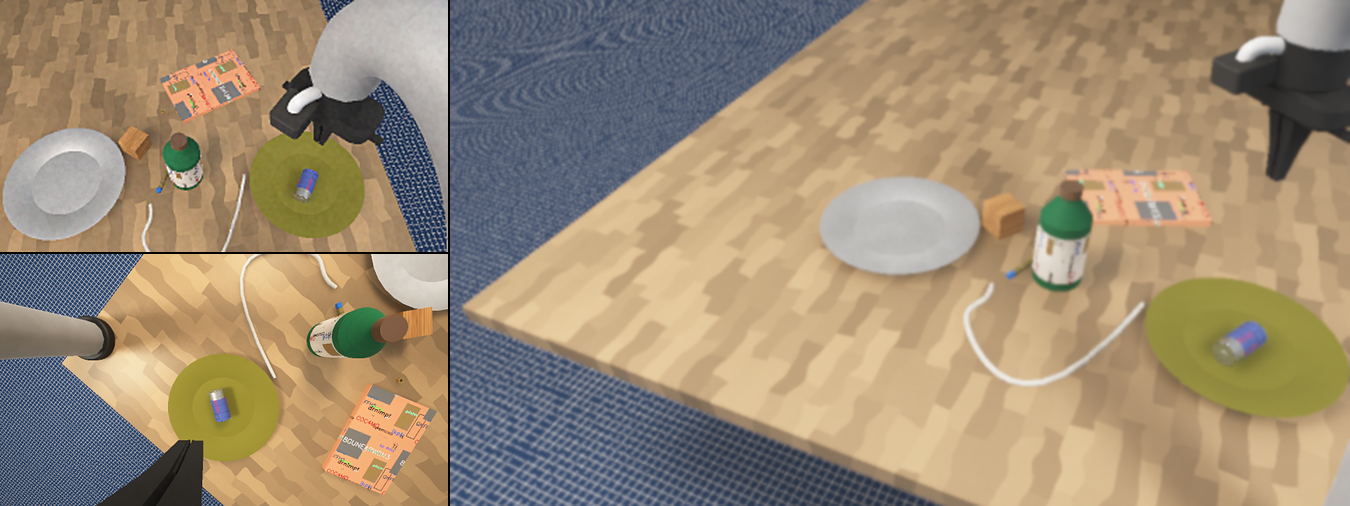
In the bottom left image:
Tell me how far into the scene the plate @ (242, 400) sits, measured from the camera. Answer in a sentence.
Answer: In camera coordinates, the plate @ (242, 400) has a depth of 14.6 inches.
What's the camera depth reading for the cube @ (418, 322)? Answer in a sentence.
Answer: The distance from the camera to the cube @ (418, 322) is 11.5 inches.
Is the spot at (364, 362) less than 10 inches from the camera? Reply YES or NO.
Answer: NO
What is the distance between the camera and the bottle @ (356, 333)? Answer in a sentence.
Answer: Looking through the camera, the bottle @ (356, 333) is about 8.9 inches away.
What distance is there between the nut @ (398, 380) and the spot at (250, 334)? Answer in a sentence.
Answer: Going straight from the nut @ (398, 380) to the spot at (250, 334) covers 12.1 inches.
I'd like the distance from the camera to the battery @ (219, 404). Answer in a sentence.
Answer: In this image, the depth of the battery @ (219, 404) is roughly 13.4 inches.
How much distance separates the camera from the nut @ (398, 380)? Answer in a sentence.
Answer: In camera coordinates, the nut @ (398, 380) has a depth of 13.6 inches.
